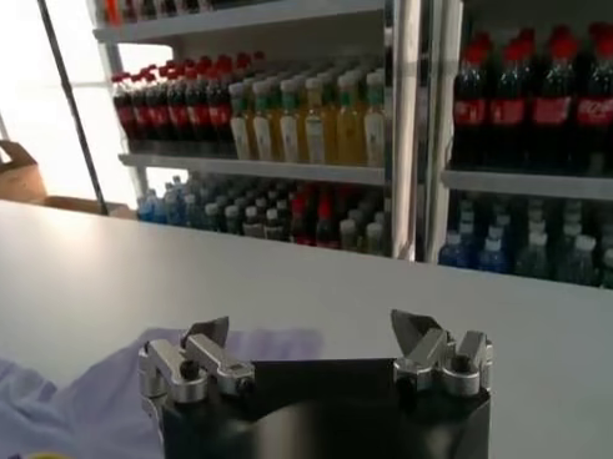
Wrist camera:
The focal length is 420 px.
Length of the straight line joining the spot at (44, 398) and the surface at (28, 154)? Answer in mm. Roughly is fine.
2853 mm
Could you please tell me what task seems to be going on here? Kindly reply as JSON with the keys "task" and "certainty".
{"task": "possibly handling or folding the purple cloth on the white table", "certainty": "low"}
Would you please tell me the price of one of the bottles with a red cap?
Sorry, the photo can't show that.
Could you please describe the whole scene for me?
A gripper with metal linkages is held over a white table, with a crumpled light purple cloth lying at the left. Behind the table, shelves hold rows of bottles, including dark drinks with red caps, yellowish drinks with pale caps, and blue and clear bottles. Bright light comes in from the left, where part of a cardboard box can be seen.
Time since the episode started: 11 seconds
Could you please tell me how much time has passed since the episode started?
11 seconds
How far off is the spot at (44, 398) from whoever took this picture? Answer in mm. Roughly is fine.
298 mm
